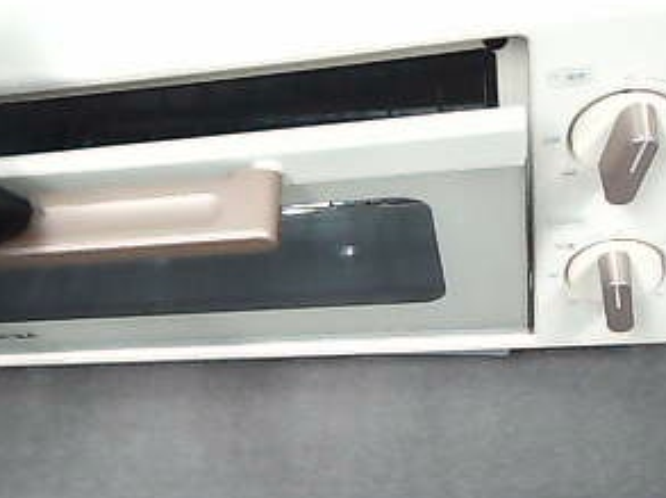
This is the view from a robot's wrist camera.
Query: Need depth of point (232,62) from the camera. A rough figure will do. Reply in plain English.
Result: Seen from the camera, point (232,62) lies at a depth of 354 millimeters.
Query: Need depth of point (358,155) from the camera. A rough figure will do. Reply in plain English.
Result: Seen from the camera, point (358,155) lies at a depth of 377 millimeters.
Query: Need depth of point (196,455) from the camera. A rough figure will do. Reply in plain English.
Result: Seen from the camera, point (196,455) lies at a depth of 487 millimeters.
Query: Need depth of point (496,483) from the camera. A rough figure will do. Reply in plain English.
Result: Seen from the camera, point (496,483) lies at a depth of 456 millimeters.
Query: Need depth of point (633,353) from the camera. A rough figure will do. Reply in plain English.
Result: Seen from the camera, point (633,353) lies at a depth of 491 millimeters.
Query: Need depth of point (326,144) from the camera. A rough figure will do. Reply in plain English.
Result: Seen from the camera, point (326,144) lies at a depth of 374 millimeters.
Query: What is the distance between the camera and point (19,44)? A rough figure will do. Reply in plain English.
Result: Point (19,44) appears at a camera distance of 380 millimeters.
